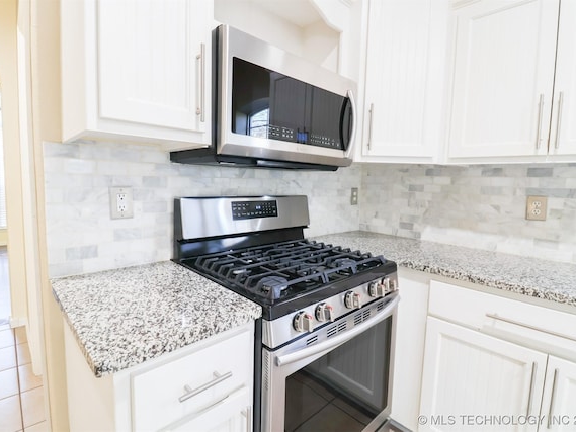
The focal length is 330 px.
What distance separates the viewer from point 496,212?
5.66ft

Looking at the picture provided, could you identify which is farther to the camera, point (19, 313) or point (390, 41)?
point (19, 313)

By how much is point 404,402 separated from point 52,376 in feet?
4.78

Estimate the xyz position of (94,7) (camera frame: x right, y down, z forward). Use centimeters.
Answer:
(-50, -53, 82)

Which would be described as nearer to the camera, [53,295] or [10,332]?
[53,295]

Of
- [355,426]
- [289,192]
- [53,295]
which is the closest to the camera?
[53,295]

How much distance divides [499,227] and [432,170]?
0.46 meters

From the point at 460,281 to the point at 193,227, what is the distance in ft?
3.63

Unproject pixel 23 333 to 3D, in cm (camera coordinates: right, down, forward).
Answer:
(-206, 92, 248)

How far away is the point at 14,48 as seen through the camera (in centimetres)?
227

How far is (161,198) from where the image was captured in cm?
131

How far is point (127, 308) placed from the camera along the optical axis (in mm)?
878

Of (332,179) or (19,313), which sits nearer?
(332,179)

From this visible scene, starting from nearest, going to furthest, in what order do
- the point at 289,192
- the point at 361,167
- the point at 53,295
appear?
the point at 53,295 < the point at 289,192 < the point at 361,167

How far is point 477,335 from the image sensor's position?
129cm

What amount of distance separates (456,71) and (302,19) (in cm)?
79

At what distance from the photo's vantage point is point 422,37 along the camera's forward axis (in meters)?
1.56

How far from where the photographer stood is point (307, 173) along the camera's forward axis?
6.17 feet

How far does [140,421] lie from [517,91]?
1.77 meters

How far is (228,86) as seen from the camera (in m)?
1.06

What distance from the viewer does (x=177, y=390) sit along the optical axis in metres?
0.77

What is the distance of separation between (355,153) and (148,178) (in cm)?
97

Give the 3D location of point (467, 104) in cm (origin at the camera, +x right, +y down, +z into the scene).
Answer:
(84, -52, 155)
